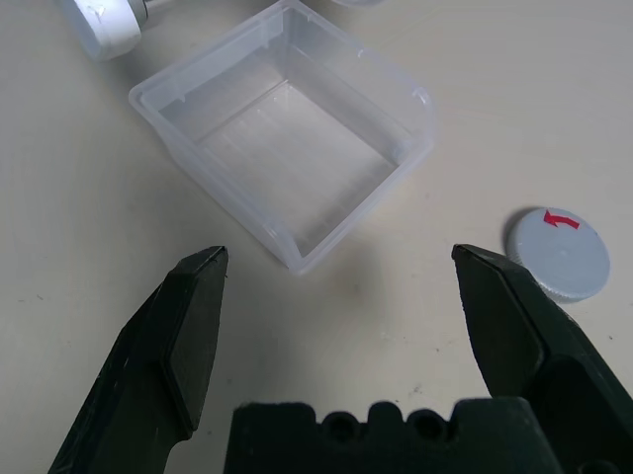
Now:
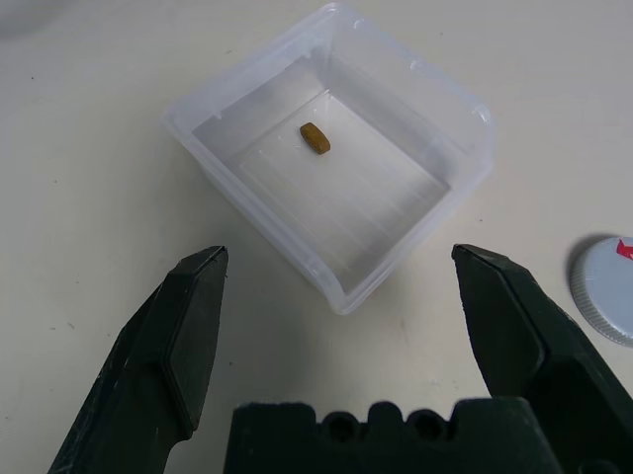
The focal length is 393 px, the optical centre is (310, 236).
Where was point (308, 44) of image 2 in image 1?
[266, 36]
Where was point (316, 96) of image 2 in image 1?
[276, 85]
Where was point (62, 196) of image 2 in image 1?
[29, 176]
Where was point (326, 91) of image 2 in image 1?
[285, 81]
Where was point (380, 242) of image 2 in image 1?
[335, 215]
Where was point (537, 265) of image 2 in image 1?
[476, 233]
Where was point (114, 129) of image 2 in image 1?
[80, 115]
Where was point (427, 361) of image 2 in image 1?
[378, 319]
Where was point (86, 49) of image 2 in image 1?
[51, 39]
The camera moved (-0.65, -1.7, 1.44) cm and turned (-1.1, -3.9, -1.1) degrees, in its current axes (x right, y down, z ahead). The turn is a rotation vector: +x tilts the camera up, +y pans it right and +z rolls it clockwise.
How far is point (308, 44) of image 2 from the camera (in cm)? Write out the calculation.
In image 1: (266, 36)
Lens distortion: small
Without the rotation = (266, 36) rotated by (1.1, 3.9, 1.1) degrees = (297, 27)
Disparity in y = 27 - 44 = -17 px
Pixels from centre = 27 - 236 = -209 px
Depth = (focal length * move down - pixels from centre * move ahead) / disparity = (393 * (-1.7) - (-209) * 1.44) / (-17) = (-668.1 - (-300.96)) / (-17) = -367.14 / (-17) = 21.6 cm
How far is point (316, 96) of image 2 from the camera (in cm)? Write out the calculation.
In image 1: (276, 85)
Lens distortion: small
Without the rotation = (276, 85) rotated by (1.1, 3.9, 1.1) degrees = (306, 76)
Disparity in y = 76 - 96 = -20 px
Pixels from centre = 76 - 236 = -160 px
Depth = (focal length * move down - pixels from centre * move ahead) / disparity = (393 * (-1.7) - (-160) * 1.44) / (-20) = (-668.1 - (-230.4)) / (-20) = -437.7 / (-20) = 21.9 cm
